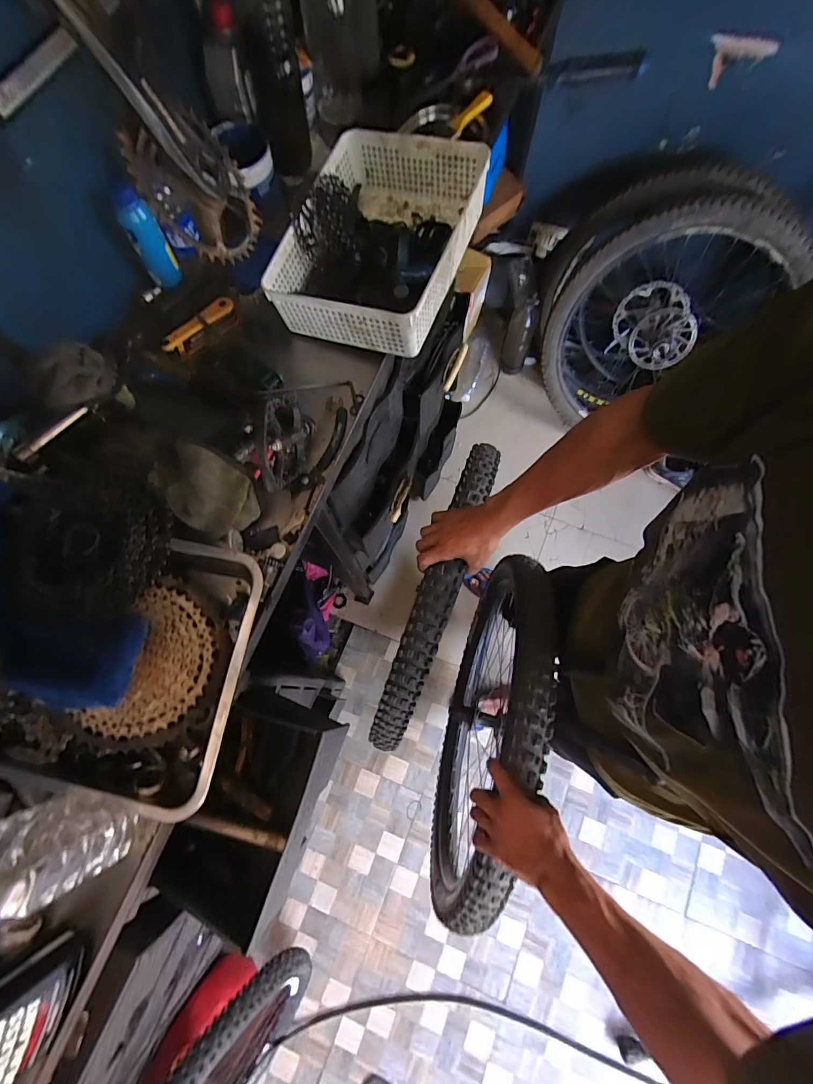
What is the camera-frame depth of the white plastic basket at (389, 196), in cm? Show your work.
Opposite edges: (426, 136), (328, 342)
Real size parallel to the image plane ≈ 35.5 cm
Apparent size = √((426 - 328)² + (342 - 136)²) = 228 px
Focal length ≈ 420 px
Depth = focal length × real size / apparent size = 420 × 35.5 / 228 = 65.4 cm
